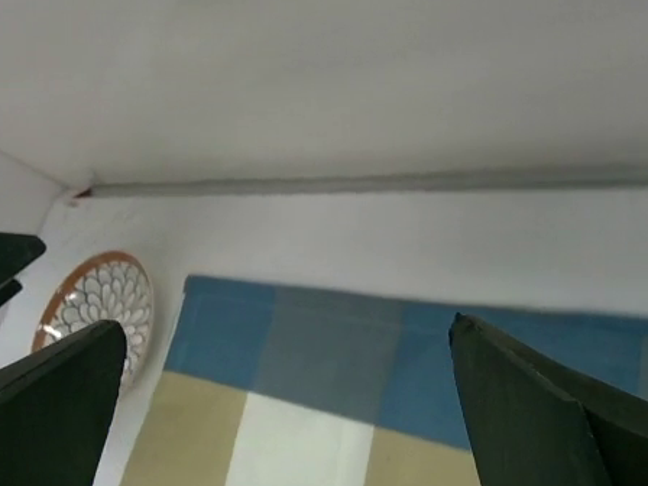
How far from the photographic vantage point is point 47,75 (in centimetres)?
55.8

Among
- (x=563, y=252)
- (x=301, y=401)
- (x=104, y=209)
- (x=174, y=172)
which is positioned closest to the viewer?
(x=563, y=252)

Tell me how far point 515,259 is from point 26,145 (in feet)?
2.096

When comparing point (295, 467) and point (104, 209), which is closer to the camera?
point (295, 467)

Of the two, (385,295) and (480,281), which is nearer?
(480,281)

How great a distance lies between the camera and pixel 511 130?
449mm

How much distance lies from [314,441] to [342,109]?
0.278m

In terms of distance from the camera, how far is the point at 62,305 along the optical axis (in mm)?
693

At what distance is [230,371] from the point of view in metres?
0.549

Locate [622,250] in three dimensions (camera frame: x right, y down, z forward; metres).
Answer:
(0.216, 0.006, 0.418)

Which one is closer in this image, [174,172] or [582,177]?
[582,177]

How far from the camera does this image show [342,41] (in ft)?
1.320

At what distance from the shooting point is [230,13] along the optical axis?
0.404m

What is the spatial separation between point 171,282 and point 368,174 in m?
0.258

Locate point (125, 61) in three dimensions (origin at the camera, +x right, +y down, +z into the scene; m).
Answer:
(-0.174, -0.158, 0.496)

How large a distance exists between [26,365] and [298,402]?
409 mm

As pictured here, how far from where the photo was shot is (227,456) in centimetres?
51.0

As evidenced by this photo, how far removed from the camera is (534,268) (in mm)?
445

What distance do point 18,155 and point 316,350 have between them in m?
0.566

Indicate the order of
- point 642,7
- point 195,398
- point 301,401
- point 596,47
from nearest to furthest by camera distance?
1. point 642,7
2. point 596,47
3. point 301,401
4. point 195,398

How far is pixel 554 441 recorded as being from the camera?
8.9cm

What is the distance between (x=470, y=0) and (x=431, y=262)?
22.0cm

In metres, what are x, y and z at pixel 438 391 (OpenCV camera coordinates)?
(0.088, 0.114, 0.439)
